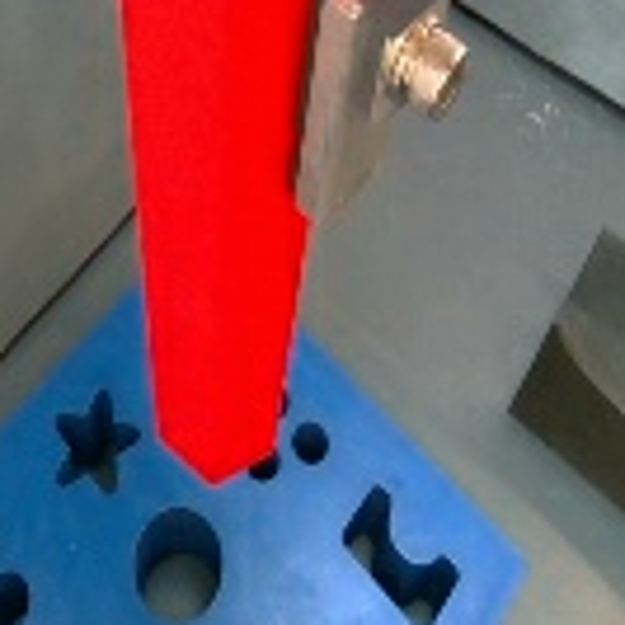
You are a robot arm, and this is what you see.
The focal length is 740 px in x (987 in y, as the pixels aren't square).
What distance is there between the board @ 176,599 and the surface at 303,190? Answer in a sentence. The distance is about 28.8 cm.
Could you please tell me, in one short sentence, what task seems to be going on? A robot or hand-held gripper seems to be working over a board with shaped holes, perhaps to fit pieces into them.
Estimate how far from the lens the board @ 176,599 is. Tell me briefly. Close to 39.2 cm.
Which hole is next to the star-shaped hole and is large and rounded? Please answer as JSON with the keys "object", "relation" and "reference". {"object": "large round hole", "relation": "next to", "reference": "star-shaped hole"}
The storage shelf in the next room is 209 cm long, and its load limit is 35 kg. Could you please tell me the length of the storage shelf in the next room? 209 cm
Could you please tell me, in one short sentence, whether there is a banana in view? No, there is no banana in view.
